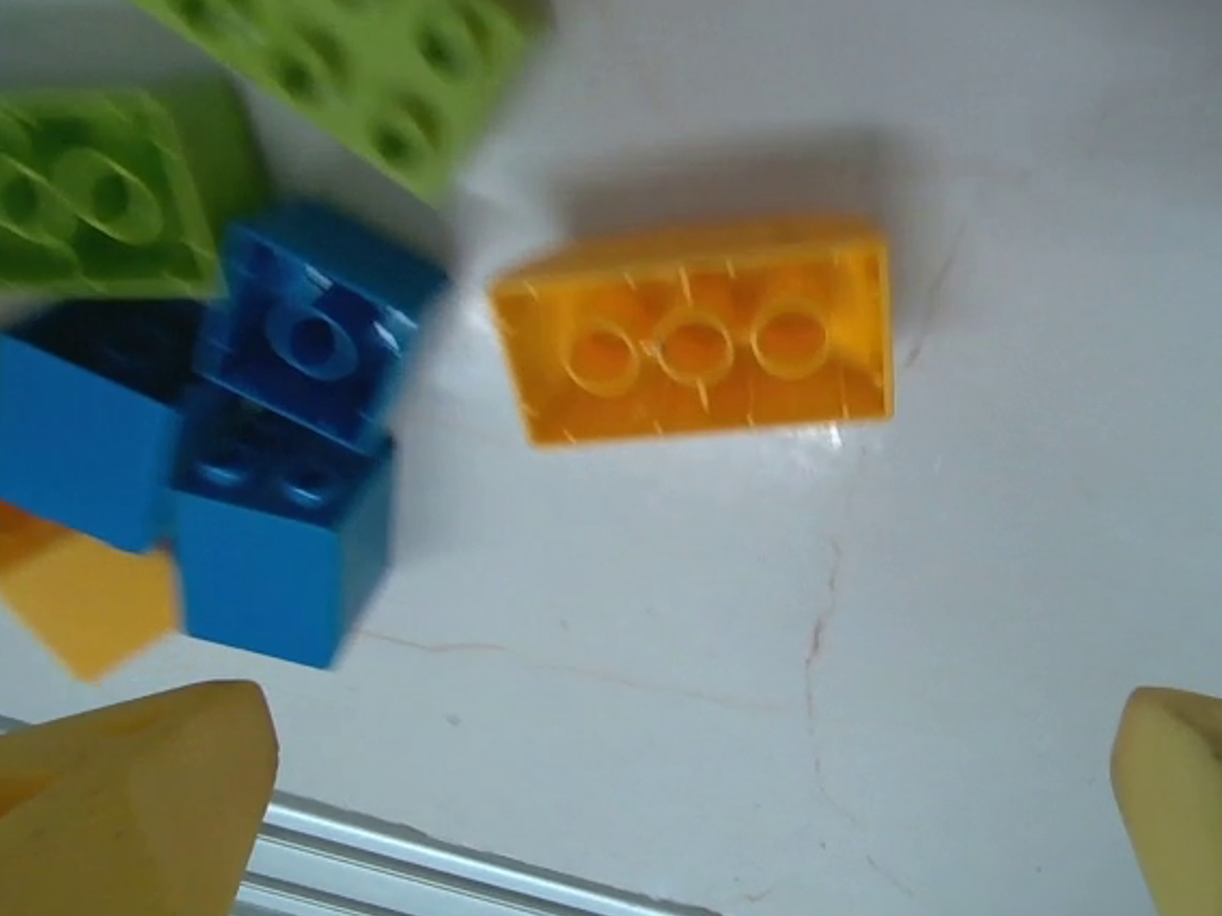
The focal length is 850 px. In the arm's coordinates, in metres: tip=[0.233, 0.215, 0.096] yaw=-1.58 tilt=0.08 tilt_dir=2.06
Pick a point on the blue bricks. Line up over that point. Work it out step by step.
Blue bricks: pixel (289, 371)
Spot straight below the gripper: (719, 451)
Gap right in the image ≈ -0.078 m
Gap up in the image ≈ 0.009 m
Image right, in the arm's axes = (cos(yaw), sin(yaw)) = (cos(-1.58), sin(-1.58)) = (-0.009, -1.000)
Image up, in the arm's axes = (-sin(yaw), cos(yaw)) = (1.000, -0.009)
Move = gap right × image right + gap up × image up = -0.078 × (-0.009, -1.000) + 0.009 × (1.000, -0.009) = (0.010, 0.078) m
Goal = tip + move = (0.233, 0.215) + (0.010, 0.078) = (0.243, 0.293) m
Distance to move = √(0.010² + 0.078²) = 0.079 m
Lined up to begin with (within 0.02 m)? 0.079 ≥ 0.02, so no
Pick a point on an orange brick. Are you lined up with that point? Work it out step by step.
Orange brick: pixel (690, 350)
Spot straight below the gripper: (719, 451)
Gap right in the image ≈ -0.005 m
Gap up in the image ≈ 0.017 m
Image right, in the arm's axes = (cos(yaw), sin(yaw)) = (cos(-1.58), sin(-1.58)) = (-0.009, -1.000)
Image up, in the arm's axes = (-sin(yaw), cos(yaw)) = (1.000, -0.009)
Move = gap right × image right + gap up × image up = -0.005 × (-0.009, -1.000) + 0.017 × (1.000, -0.009) = (0.017, 0.005) m
Goal = tip + move = (0.233, 0.215) + (0.017, 0.005) = (0.250, 0.220) m
Distance to move = √(0.017² + 0.005²) = 0.018 m
Lined up (within 0.02 m)? 0.018 < 0.02, so yes
